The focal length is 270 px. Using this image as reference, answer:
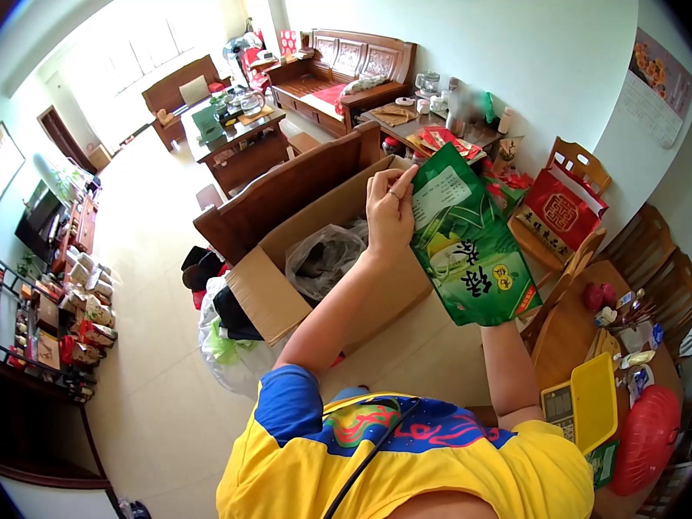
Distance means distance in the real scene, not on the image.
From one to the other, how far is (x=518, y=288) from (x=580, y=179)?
1.31m

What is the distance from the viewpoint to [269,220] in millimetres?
925

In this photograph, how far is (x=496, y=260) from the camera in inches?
12.86

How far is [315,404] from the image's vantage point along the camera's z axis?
0.30m

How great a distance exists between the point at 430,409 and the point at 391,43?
101.90 inches

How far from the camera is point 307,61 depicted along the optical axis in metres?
2.62

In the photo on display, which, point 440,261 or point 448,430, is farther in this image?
point 440,261

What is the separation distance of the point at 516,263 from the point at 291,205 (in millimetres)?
811

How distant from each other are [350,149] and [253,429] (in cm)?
90.7

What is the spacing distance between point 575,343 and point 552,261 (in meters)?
0.69

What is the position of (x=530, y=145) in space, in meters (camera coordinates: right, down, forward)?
(1.369, -0.848, 1.475)

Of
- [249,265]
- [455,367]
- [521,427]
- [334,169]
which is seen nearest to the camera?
[521,427]

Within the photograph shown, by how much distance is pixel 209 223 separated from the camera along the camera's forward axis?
74.6cm

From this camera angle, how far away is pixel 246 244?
0.92 metres

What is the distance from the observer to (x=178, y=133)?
3205mm

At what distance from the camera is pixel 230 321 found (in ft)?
3.13

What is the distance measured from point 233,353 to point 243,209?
56.5 centimetres

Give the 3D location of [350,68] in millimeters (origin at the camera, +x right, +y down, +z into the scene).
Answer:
(53, -2011, 2261)

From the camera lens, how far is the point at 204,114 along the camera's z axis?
66.02 inches

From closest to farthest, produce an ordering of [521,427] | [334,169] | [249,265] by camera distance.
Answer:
[521,427] → [249,265] → [334,169]

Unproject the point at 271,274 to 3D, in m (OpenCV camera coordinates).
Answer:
(-0.218, 0.045, 0.752)

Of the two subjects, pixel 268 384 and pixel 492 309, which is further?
pixel 492 309

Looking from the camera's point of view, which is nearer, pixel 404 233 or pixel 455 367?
pixel 404 233
